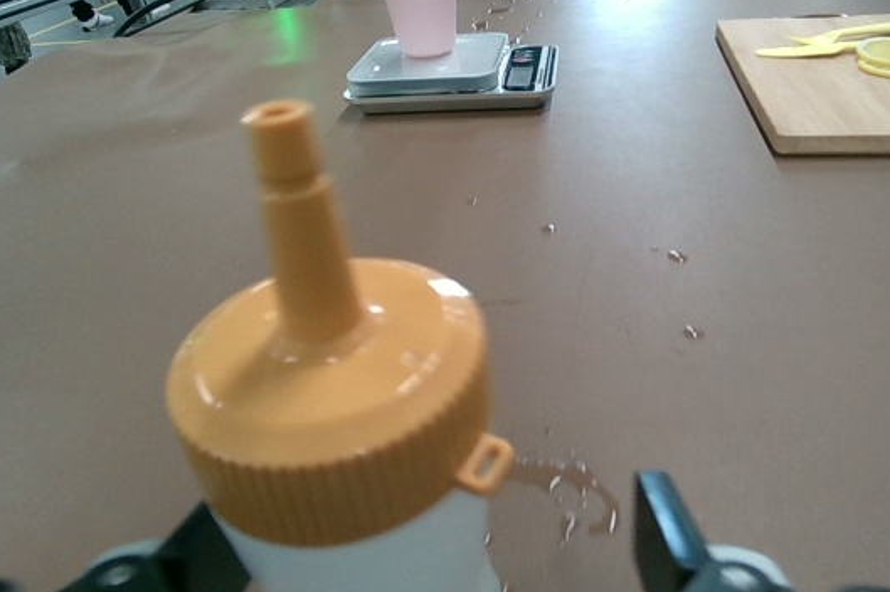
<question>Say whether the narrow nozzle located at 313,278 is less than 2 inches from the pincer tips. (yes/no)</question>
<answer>No</answer>
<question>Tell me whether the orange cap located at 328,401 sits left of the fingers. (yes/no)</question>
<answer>Yes</answer>
